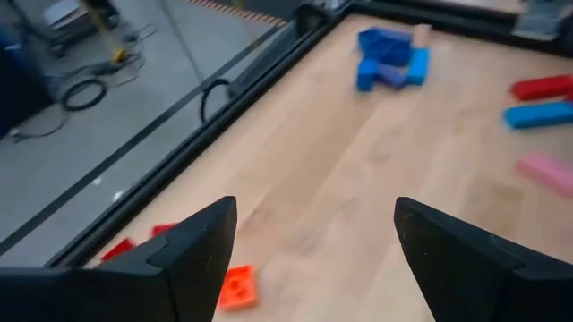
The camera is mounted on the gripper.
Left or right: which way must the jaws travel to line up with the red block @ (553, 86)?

Going by the photo, right.

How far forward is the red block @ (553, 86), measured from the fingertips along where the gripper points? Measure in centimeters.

About 29.3 cm.

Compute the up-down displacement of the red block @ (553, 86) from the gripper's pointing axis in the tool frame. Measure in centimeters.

That's 2.2 cm up, gripper frame.

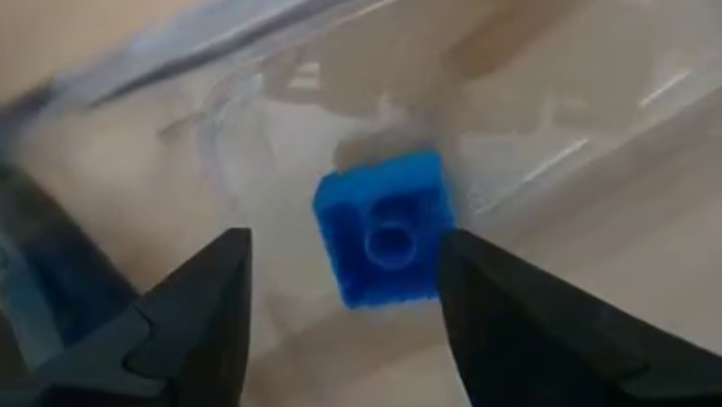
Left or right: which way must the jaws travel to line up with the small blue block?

Going by the photo, right.

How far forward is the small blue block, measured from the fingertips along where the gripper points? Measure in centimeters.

About 3.7 cm.

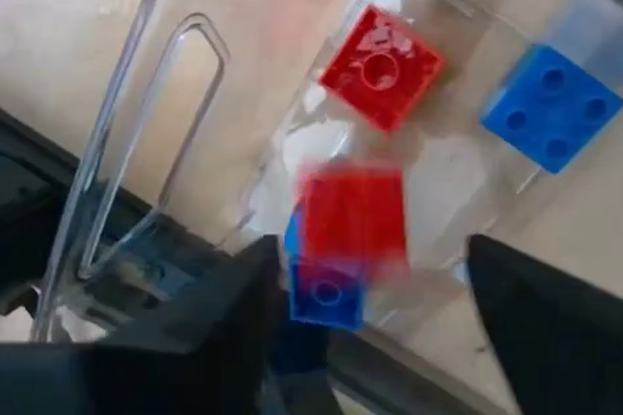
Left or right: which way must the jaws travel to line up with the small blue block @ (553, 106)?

Going by the photo, right.

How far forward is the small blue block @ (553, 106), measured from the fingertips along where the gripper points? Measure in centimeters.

About 3.9 cm.

